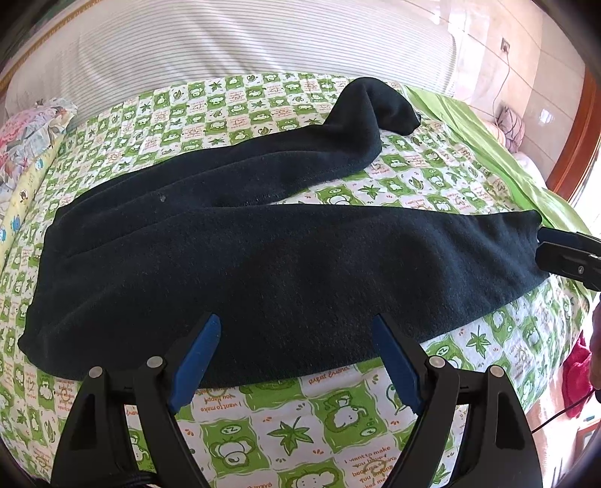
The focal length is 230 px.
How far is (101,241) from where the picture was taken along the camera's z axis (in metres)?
0.175

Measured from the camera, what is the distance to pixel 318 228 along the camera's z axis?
18.8cm

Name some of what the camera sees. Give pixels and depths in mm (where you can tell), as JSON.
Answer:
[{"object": "green-and-white checked bedspread", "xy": [308, 424], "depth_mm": 118}, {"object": "red cloth", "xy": [579, 379]}]

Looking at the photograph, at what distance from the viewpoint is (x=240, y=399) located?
0.424 feet

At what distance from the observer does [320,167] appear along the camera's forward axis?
0.826 ft

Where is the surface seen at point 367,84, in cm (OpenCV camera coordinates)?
(10.2, -23.7, 25.2)

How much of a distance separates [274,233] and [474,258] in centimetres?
18.8

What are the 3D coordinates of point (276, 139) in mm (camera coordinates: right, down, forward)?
(-27, -157, 295)

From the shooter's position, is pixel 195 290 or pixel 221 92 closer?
pixel 195 290

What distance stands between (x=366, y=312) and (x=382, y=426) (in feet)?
0.267

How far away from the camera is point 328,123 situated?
300 mm

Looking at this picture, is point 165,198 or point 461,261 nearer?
point 461,261

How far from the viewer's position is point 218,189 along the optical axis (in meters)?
0.223

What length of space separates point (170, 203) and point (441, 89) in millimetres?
828

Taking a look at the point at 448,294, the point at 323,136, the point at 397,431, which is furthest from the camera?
the point at 323,136

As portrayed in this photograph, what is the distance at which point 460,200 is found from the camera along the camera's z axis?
24.2cm

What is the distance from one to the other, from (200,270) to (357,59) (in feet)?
2.012

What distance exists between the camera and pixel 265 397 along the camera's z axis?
0.425 feet
